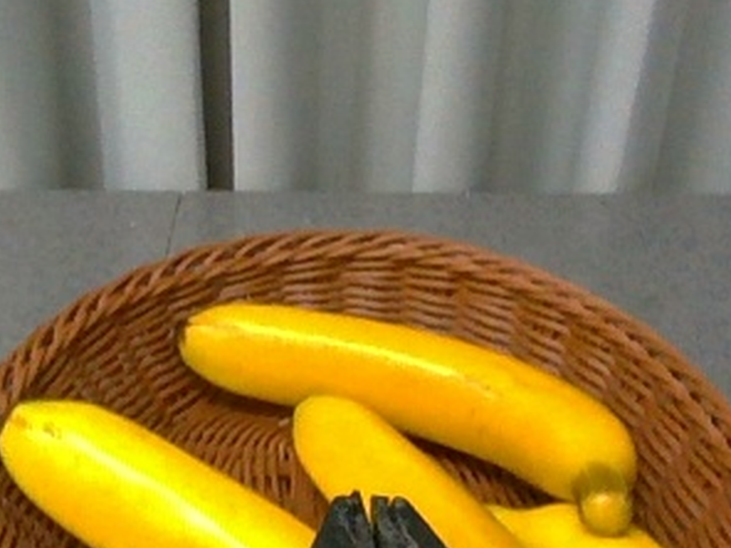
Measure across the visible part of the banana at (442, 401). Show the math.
Actual size ≈ 17.3 cm
Opposite edges: (203, 309), (634, 475)
Size in the image = sqrt((634 - 203)^2 + (475 - 309)^2) = 462 px
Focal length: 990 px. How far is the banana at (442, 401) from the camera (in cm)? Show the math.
Depth = focal length * actual size / size in the image = 990 * 17.3 / 462 = 37.1 cm
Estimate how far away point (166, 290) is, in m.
0.400
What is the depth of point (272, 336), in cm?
38.7
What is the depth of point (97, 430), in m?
0.309
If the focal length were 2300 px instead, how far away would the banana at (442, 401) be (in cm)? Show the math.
Depth = focal length * actual size / size in the image = 2300 * 17.3 / 462 = 86.1 cm
